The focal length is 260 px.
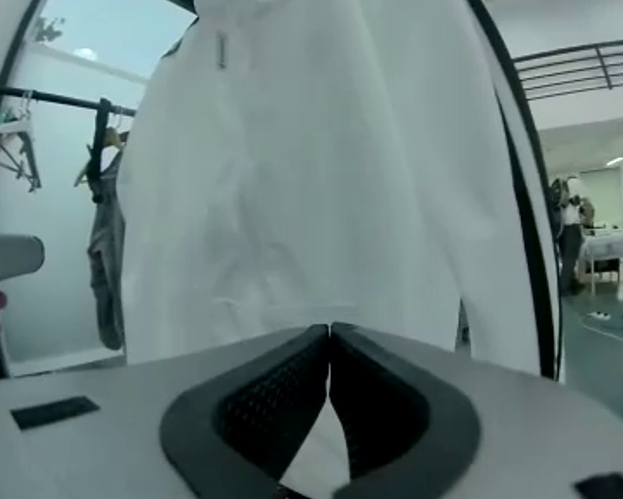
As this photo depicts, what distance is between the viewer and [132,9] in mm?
844

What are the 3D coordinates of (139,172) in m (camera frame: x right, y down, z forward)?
(-0.221, -0.088, 0.293)

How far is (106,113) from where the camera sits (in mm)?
593

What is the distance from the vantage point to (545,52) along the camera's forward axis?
2364 mm

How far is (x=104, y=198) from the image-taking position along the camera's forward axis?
0.622 metres

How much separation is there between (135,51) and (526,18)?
550.9 centimetres

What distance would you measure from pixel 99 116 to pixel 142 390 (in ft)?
2.875

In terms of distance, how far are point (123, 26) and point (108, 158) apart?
0.869 meters

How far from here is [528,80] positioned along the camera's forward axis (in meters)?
2.639

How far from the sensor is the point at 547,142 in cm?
297.4

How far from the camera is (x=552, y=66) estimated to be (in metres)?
2.358

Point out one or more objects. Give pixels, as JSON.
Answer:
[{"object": "jacket", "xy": [317, 125]}]

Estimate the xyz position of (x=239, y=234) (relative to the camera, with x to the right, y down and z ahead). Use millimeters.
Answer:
(-68, -13, 248)

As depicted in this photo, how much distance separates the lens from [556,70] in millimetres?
2339
